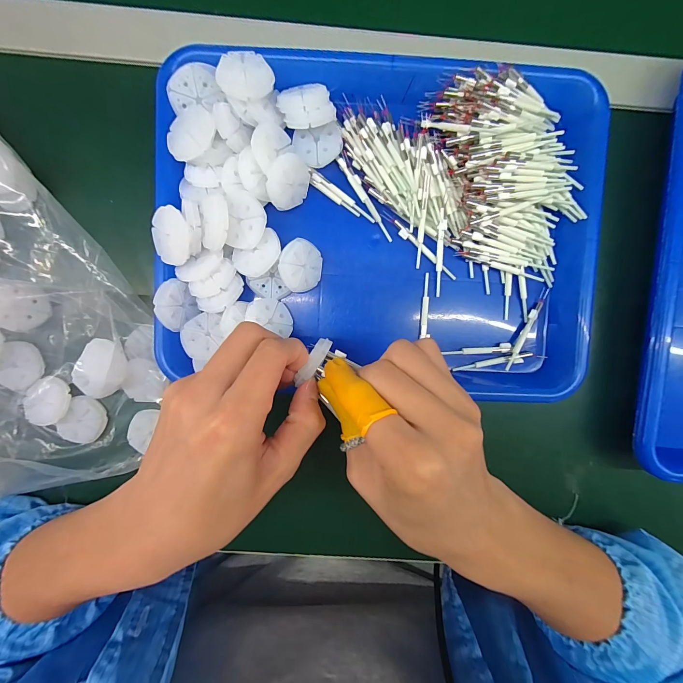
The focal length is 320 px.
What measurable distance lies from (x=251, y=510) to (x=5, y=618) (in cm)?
18.5

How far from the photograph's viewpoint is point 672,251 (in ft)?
0.79

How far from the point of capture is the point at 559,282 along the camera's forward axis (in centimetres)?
26.7

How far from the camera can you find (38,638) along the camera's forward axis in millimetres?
215

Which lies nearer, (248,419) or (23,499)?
(248,419)

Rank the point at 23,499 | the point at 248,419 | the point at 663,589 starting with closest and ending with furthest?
the point at 248,419, the point at 663,589, the point at 23,499

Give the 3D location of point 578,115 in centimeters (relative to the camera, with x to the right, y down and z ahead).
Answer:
(18.1, -17.3, 24.6)

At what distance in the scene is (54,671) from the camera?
0.21m

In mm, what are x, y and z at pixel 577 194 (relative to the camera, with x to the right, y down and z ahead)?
(182, -113, 247)

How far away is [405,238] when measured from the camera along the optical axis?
261 mm

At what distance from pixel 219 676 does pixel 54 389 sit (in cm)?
24.7

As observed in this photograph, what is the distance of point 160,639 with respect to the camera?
21.1 cm

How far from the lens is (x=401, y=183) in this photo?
0.24m

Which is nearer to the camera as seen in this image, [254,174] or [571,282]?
[254,174]

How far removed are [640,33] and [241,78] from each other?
2.717 feet

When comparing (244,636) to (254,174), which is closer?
(254,174)

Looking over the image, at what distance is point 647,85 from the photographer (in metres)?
0.26

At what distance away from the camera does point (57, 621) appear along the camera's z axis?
0.733 feet

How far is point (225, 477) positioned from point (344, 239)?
19.3 centimetres

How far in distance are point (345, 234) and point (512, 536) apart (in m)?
0.24

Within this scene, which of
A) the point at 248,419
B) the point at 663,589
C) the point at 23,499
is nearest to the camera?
the point at 248,419

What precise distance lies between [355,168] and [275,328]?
0.14 metres

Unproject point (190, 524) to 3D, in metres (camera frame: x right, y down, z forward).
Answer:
(-0.076, 0.092, 0.162)
